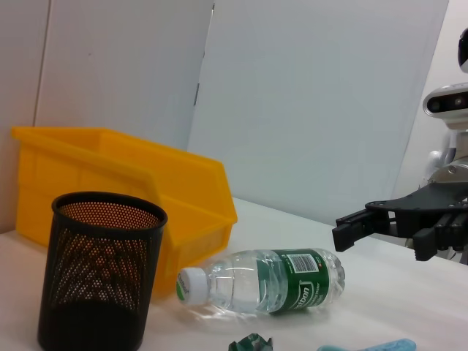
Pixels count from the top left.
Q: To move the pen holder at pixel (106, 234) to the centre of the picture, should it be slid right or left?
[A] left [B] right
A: B
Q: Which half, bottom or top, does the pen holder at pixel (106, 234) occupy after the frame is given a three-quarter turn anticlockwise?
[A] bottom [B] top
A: B
